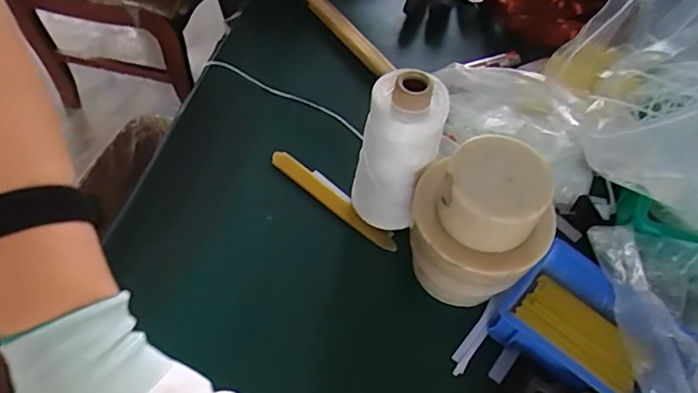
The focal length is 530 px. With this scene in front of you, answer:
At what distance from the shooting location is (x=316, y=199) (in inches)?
21.92

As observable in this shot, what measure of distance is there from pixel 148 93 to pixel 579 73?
1.458m

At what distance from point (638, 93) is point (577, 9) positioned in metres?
0.199

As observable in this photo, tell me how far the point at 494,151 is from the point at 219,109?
0.336 metres

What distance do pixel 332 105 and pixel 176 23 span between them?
2.435 ft

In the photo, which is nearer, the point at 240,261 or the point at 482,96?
the point at 240,261

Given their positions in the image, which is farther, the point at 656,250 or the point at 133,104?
the point at 133,104

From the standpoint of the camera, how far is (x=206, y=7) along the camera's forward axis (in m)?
1.498

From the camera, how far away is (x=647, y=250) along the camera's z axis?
18.46 inches

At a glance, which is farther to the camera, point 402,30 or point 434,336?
point 402,30

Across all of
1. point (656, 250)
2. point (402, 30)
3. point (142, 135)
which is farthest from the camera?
point (142, 135)

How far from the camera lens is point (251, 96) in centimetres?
63.2

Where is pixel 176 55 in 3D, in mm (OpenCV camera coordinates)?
(-413, -339, 1266)

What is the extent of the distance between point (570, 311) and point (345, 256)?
215mm

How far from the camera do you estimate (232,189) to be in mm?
561

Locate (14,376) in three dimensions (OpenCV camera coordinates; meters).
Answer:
(-0.164, 0.088, 0.260)

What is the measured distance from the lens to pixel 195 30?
158.6 centimetres

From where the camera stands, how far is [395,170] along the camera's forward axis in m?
0.455

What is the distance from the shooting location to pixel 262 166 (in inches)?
22.65

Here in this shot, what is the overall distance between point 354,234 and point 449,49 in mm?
354

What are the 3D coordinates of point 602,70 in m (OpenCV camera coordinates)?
(0.254, -0.127, 0.530)

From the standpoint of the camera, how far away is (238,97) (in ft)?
2.061

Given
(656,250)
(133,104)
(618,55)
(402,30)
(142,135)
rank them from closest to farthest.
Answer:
(656,250), (618,55), (402,30), (142,135), (133,104)
